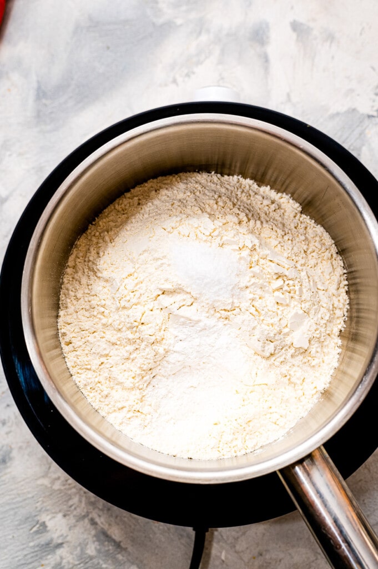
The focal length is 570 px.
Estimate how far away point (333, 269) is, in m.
0.325
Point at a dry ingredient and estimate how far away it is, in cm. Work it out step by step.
Position in the image: (202, 313)
Edge pixels: (65, 354), (343, 273)
Apparent size = √((343 − 65)² + (354 − 273)²) = 290 px
Real size ≈ 16.0 cm
Distance = focal length × real size / apparent size = 570 × 16.0 / 290 = 31.4 cm
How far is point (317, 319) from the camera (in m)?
0.314
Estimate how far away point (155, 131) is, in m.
0.303
